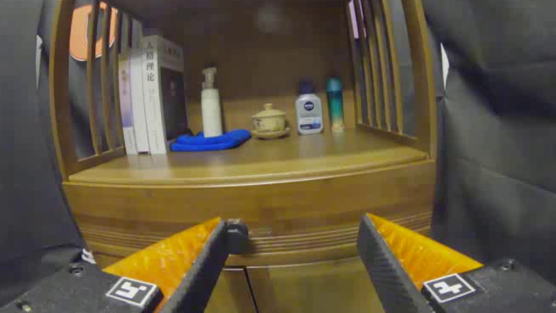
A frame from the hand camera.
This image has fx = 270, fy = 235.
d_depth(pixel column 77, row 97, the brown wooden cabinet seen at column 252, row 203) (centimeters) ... 58.3
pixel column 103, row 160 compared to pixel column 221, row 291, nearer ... pixel column 221, row 291
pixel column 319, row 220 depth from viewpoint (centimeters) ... 34.0
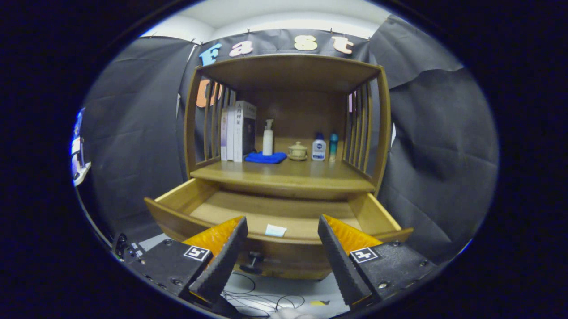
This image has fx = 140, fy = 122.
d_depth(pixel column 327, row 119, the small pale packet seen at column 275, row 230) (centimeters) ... 32.2
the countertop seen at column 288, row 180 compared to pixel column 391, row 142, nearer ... countertop seen at column 288, row 180
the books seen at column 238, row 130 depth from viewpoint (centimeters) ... 52.0
